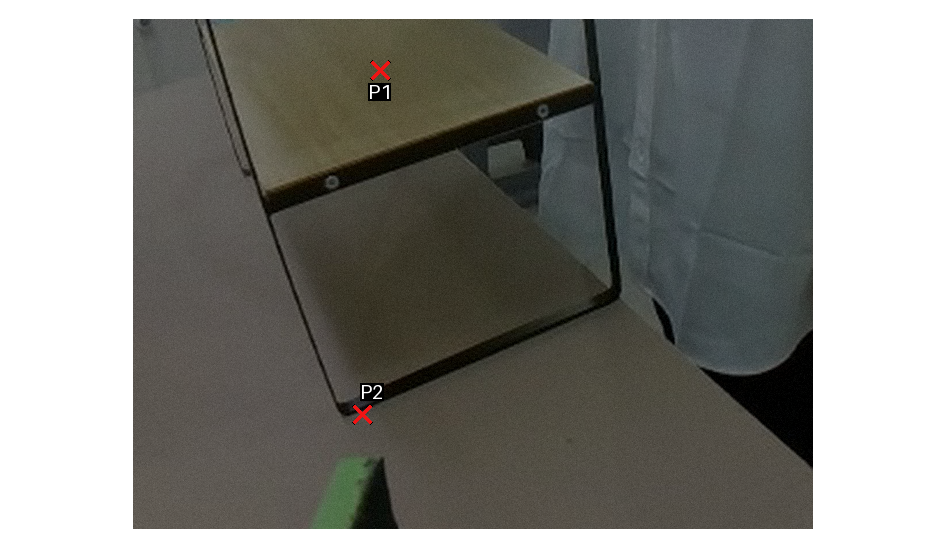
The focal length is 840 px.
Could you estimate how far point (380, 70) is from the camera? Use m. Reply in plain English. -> Depth: 0.555m.
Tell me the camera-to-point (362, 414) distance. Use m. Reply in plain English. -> Roughly 0.519m.
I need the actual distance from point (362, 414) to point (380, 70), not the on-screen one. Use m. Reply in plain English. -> ~0.230m
